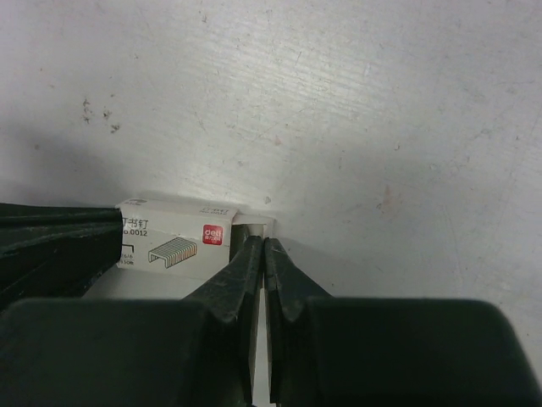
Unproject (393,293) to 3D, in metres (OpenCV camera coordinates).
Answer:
(0.056, 0.041, 0.150)

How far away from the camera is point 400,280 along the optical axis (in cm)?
14.8

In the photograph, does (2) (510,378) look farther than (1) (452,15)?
No

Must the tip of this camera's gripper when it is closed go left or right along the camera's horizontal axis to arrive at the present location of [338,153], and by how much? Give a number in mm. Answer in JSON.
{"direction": "right", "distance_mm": 33}

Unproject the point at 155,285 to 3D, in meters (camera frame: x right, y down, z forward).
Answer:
(-0.059, 0.043, 0.171)

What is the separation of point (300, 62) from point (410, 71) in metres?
0.045

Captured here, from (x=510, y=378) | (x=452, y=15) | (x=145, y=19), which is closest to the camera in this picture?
(x=510, y=378)

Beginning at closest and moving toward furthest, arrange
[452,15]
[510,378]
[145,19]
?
[510,378] < [452,15] < [145,19]

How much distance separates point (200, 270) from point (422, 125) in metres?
0.114

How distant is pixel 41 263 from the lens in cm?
12.7

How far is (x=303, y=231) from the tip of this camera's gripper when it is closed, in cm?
1.9

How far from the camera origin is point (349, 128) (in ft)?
0.462

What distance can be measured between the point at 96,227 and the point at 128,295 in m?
0.051

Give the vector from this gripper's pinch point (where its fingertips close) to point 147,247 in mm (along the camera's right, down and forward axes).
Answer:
(-52, 2, 1)

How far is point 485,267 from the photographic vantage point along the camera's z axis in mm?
141

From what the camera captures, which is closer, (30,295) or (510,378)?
(510,378)

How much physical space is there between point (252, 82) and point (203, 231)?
0.068 metres

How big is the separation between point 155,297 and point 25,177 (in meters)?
0.093

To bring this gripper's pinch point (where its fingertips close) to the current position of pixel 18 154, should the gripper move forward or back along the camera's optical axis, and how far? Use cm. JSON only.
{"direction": "forward", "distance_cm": 2.3}

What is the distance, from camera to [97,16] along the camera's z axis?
0.151 meters

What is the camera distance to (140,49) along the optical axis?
151 mm

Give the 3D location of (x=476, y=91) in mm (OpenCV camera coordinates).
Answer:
(82, -44, 130)

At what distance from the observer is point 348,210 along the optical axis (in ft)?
0.482

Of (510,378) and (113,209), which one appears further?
(113,209)

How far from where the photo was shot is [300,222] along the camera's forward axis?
0.498 ft

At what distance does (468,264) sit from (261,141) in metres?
0.105

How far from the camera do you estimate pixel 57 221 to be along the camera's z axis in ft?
0.442
